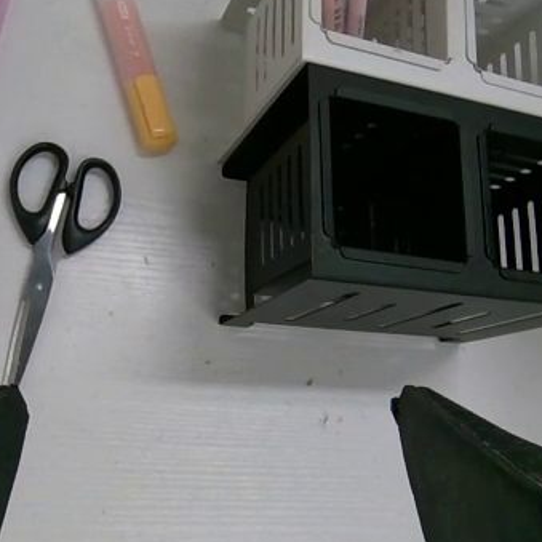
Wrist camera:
If the scissors were picked up and set down at the organiser at x=509, y=13, which way would it have moved across the image: left or right?
right
Moving forward 14cm, would the gripper's fingertips go farther than the organiser at x=509, y=13?
No
Within the camera frame, is the organiser at x=509, y=13 situated up or down from the scissors?
up
